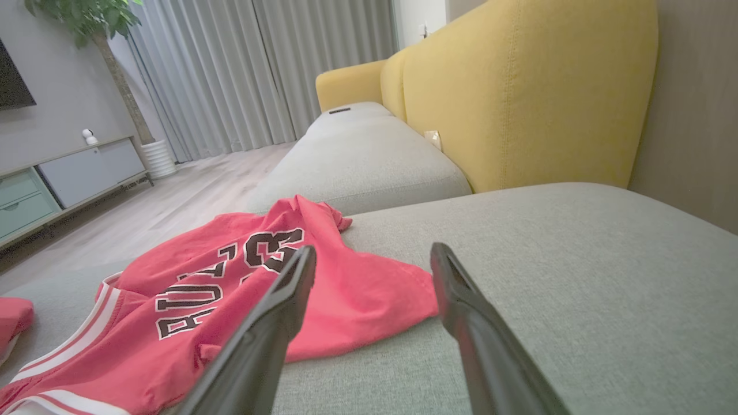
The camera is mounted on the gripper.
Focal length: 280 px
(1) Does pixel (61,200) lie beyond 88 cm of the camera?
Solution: Yes
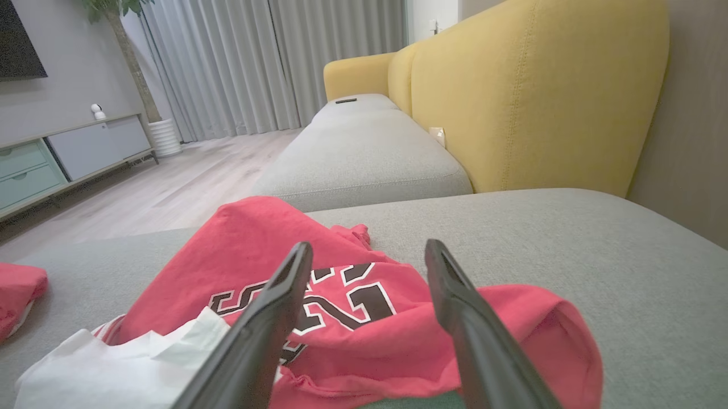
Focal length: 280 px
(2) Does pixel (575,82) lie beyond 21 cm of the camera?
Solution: Yes
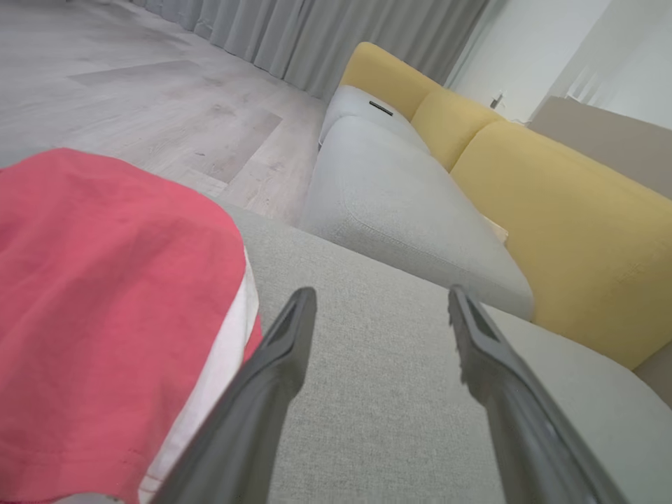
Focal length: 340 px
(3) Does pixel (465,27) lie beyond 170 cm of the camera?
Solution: Yes
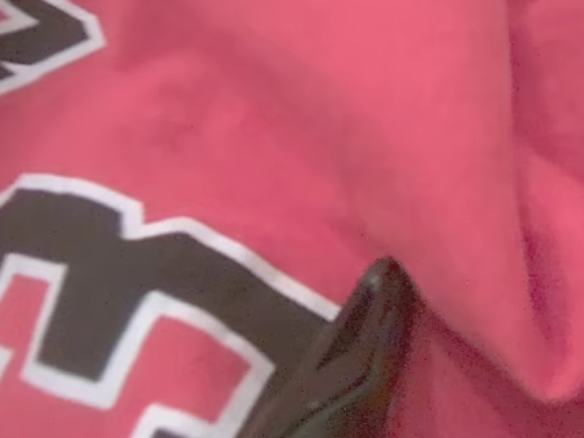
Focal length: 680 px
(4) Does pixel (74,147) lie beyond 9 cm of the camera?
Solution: Yes
